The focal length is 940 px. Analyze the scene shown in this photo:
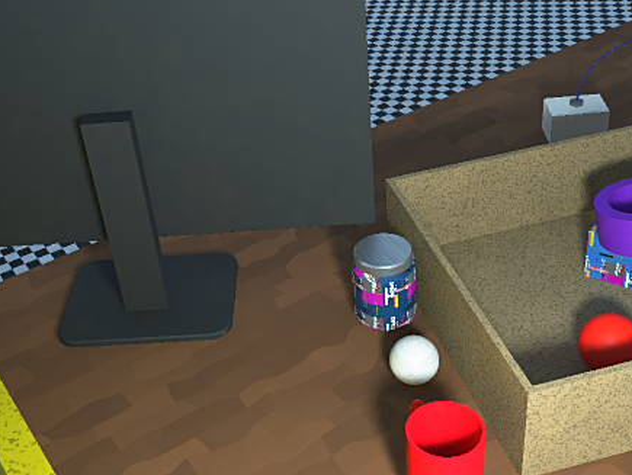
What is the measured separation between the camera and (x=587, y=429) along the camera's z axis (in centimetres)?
93.1

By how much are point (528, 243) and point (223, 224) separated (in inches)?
16.11

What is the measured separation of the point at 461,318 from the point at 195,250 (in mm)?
436

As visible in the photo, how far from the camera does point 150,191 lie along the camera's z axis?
111.9cm

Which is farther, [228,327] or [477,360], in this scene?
[228,327]

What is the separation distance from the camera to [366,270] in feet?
3.591

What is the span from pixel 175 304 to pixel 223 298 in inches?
2.43

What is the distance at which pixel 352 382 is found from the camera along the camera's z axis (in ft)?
3.527

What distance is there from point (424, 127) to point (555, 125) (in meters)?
0.209

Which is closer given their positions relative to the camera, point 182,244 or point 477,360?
point 477,360

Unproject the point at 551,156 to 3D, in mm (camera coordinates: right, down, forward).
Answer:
(304, -105, 1238)

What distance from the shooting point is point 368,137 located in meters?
1.079

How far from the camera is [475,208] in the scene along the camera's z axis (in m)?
1.252

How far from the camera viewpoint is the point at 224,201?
112.8 centimetres

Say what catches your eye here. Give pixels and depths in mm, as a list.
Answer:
- monitor (115,105): 1052 mm
- ball (414,359): 1031 mm

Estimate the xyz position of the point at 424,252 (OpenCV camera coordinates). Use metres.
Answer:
(0.126, 0.017, 1.100)

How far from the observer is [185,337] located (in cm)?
114.7
